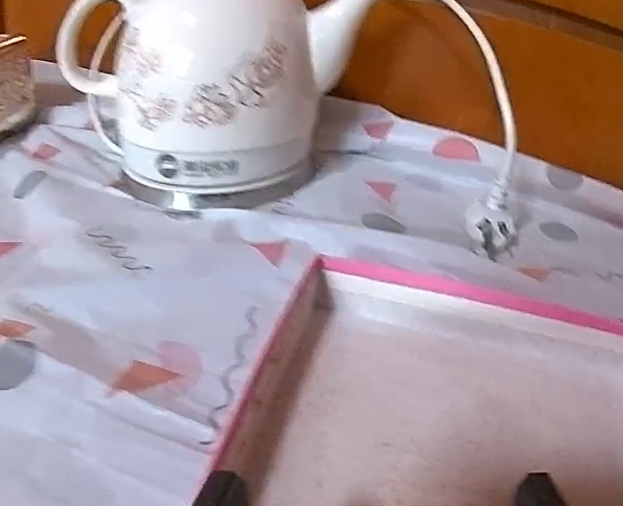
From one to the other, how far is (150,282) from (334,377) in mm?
115

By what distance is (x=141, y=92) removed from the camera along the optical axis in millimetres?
332

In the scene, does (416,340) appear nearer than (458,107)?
Yes

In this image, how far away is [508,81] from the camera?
0.422 meters

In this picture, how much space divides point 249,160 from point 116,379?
0.591ft

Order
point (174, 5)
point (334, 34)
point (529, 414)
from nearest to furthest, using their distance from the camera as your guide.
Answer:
point (529, 414) < point (174, 5) < point (334, 34)

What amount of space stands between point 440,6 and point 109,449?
1.312 ft

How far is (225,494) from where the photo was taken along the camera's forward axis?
9.7 cm

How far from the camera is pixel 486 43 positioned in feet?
1.074

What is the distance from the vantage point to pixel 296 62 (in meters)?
0.345

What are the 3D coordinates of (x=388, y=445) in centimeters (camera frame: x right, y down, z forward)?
(3.0, 7.7, 20.7)

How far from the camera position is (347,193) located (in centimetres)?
38.9

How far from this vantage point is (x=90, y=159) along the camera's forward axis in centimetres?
42.4

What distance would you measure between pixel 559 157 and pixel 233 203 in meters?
0.277

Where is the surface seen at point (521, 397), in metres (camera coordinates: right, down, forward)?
(0.097, 0.066, 0.233)

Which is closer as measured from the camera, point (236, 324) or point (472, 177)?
point (236, 324)

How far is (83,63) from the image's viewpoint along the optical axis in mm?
556

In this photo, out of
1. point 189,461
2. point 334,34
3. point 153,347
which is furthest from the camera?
point 334,34

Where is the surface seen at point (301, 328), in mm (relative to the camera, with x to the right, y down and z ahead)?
(-5, 35, 252)

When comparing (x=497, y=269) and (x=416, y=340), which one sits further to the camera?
(x=497, y=269)

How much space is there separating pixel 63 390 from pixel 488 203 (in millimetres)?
274

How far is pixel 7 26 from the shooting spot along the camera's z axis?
58.7 cm

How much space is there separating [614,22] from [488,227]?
0.697 feet
